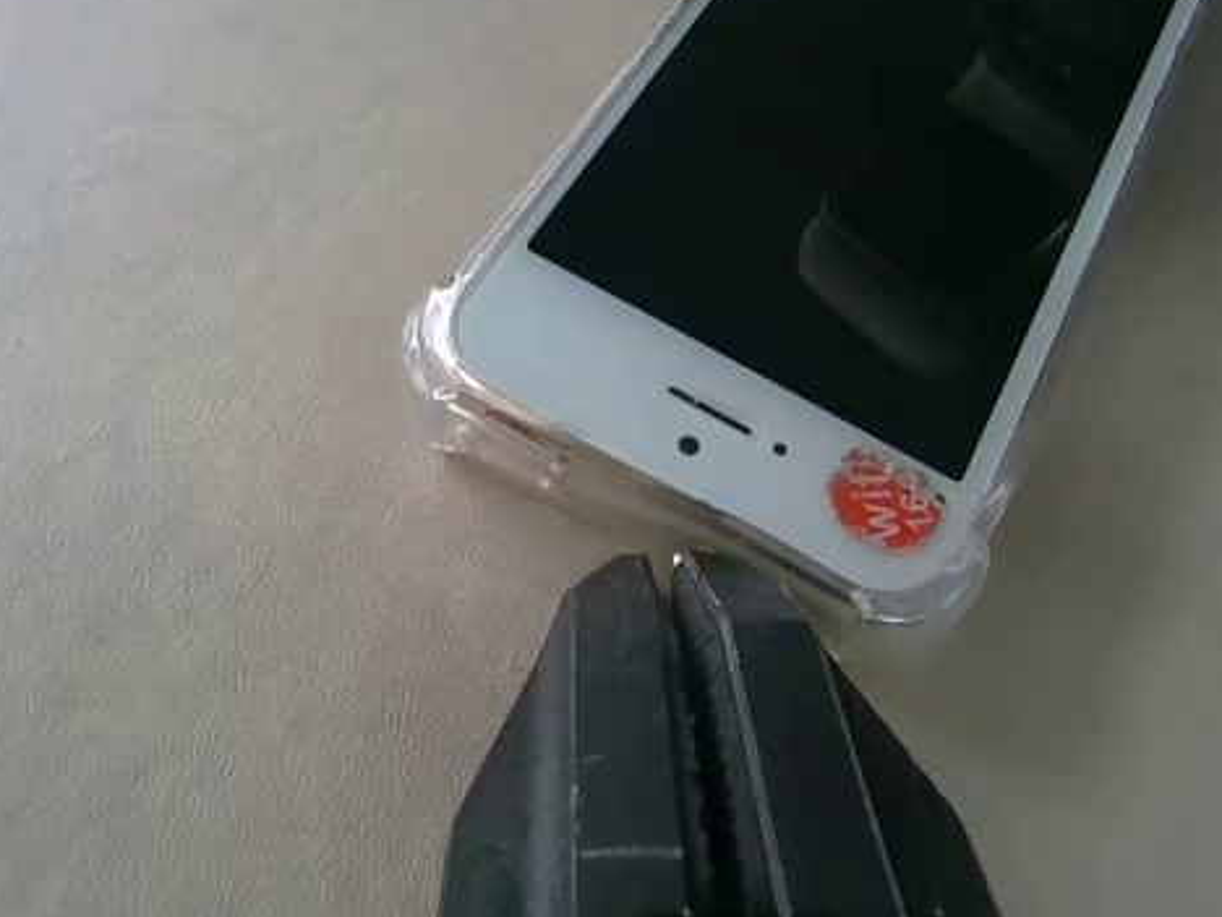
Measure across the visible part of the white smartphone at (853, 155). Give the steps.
True size: about 5.8 cm
Opposite edges: (647, 50), (1082, 273)
Apparent size = sqrt((1082 - 647)^2 + (273 - 50)^2) = 489 px
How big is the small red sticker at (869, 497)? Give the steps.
True size: about 1.2 cm
Opposite edges: (831, 479), (935, 528)
Apparent size = sqrt((935 - 831)^2 + (528 - 479)^2) = 115 px
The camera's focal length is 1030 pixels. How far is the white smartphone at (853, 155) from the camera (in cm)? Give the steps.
Depth = focal length * true size / apparent size = 1030 * 5.8 / 489 = 12.2 cm
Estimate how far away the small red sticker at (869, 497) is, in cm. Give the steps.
Depth = focal length * true size / apparent size = 1030 * 1.2 / 115 = 10.7 cm
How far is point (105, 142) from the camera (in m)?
0.122
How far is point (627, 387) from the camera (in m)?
0.104
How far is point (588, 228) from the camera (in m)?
0.114
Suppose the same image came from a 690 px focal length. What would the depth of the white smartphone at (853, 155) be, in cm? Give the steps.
Depth = focal length * true size / apparent size = 690 * 5.8 / 489 = 8.2 cm
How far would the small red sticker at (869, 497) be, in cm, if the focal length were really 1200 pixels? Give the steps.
Depth = focal length * true size / apparent size = 1200 * 1.2 / 115 = 12.5 cm
